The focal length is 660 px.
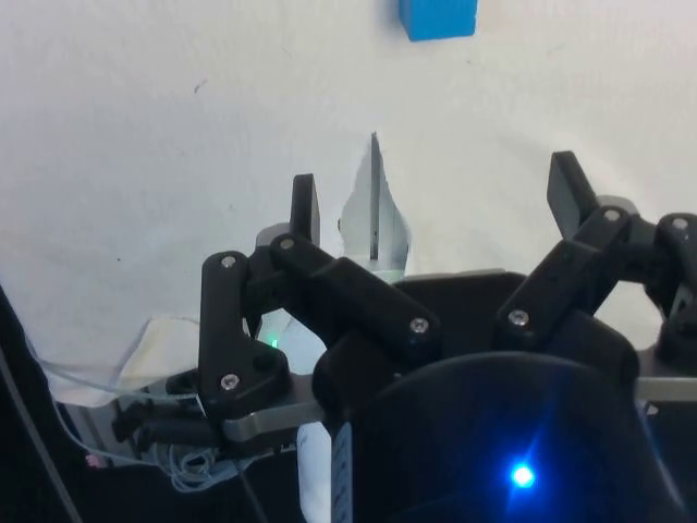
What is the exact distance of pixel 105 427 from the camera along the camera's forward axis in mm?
865

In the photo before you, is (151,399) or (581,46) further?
(151,399)

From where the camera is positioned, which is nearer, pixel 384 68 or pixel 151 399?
pixel 384 68

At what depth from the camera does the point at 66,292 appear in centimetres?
69.5

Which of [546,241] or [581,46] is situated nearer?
[581,46]

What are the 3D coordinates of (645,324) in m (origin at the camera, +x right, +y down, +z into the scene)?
(0.363, 0.063, 0.823)

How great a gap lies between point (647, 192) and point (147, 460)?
704mm

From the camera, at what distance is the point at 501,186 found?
654 millimetres

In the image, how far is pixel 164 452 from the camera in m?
0.884

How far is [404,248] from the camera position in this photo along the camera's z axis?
693mm

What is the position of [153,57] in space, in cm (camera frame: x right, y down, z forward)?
(-15.7, -17.2, 53.2)

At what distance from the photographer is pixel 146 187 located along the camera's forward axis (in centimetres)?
61.6

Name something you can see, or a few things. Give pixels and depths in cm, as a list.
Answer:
- blue cube [438, 17]: 47.9 cm

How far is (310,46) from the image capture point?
538 mm

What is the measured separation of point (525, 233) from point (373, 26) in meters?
0.282

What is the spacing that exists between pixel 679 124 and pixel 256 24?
0.399 meters

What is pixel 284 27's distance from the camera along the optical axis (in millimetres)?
526

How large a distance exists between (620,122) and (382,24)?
24.7 cm
